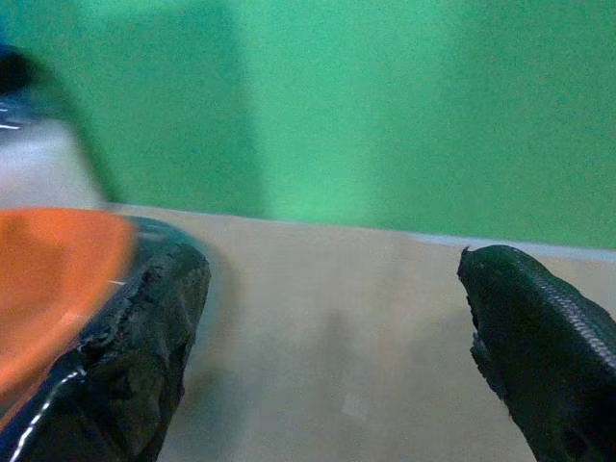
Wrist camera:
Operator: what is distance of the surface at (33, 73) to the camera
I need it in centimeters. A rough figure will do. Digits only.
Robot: 33
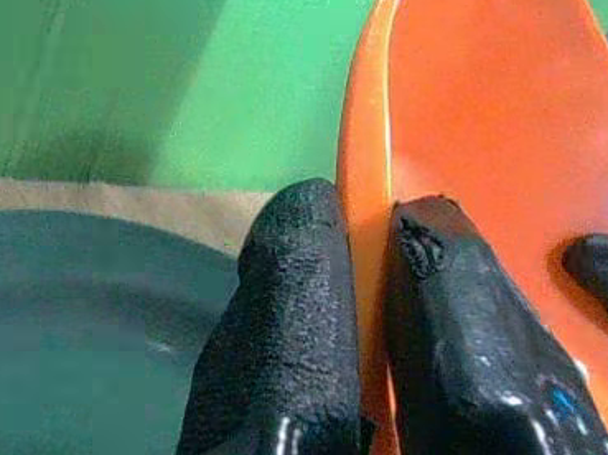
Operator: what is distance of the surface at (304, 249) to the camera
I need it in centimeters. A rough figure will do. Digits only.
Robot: 7
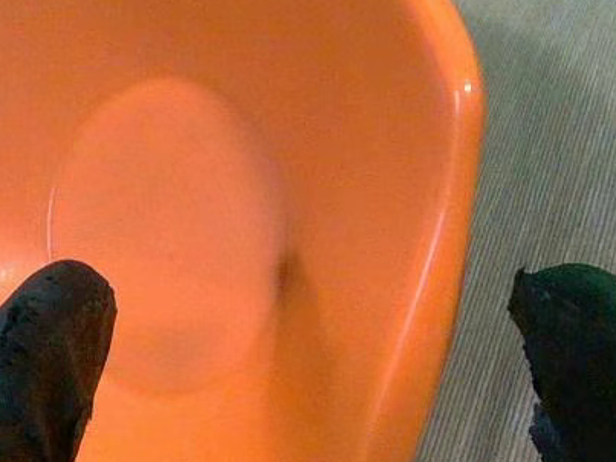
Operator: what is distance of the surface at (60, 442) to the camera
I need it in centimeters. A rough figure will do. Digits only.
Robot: 7
